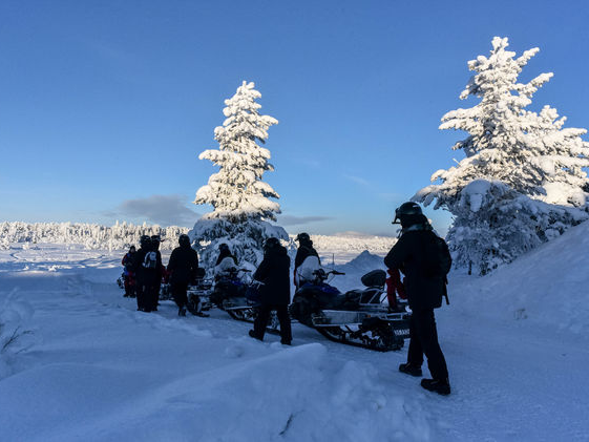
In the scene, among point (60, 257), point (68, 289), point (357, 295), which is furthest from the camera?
point (60, 257)

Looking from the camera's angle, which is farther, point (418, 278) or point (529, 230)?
point (529, 230)

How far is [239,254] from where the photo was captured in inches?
716

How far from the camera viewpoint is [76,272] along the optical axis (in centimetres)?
3098

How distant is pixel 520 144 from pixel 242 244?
1345cm

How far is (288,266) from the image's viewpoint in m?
6.89

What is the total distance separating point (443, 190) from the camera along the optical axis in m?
15.7

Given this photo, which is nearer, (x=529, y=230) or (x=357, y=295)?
(x=357, y=295)

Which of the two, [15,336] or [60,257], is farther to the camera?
[60,257]

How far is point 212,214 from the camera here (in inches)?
770

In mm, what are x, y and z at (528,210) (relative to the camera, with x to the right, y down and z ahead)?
(8884, -396, 13826)

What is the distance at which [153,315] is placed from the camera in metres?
9.15

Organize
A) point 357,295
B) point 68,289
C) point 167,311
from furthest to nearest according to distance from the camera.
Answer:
point 68,289 → point 167,311 → point 357,295

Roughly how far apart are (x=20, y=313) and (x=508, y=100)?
18.0 m

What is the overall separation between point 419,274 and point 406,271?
0.19 metres

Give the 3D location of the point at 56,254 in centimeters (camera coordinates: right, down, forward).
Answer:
(-4471, 631, 6702)

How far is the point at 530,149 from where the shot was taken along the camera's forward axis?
15.7 m

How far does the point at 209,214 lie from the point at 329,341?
1379 cm

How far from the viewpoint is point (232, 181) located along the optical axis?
65.8 feet

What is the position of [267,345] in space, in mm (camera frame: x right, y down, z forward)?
(-412, 1873, 5401)

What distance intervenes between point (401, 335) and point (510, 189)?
12.1 m

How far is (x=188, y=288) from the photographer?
11322 mm

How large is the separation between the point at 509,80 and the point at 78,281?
25997 millimetres
